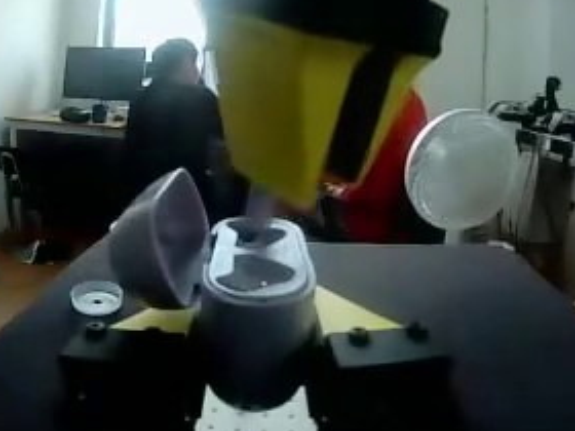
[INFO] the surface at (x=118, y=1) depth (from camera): 2.5 metres
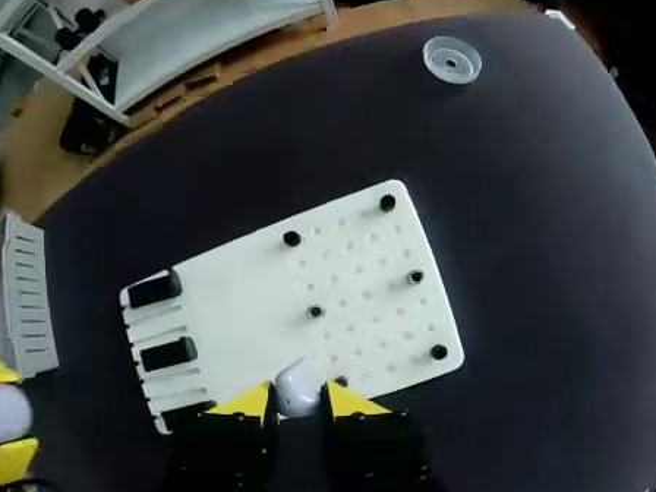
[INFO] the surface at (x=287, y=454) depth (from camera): 0.2 metres
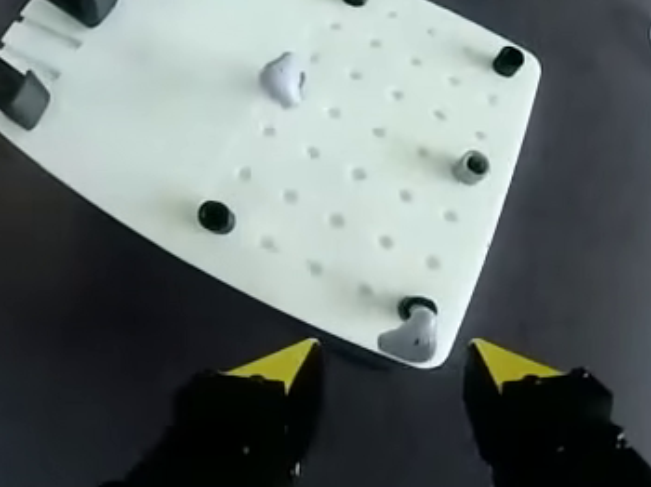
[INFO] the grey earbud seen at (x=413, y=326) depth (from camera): 0.1 metres
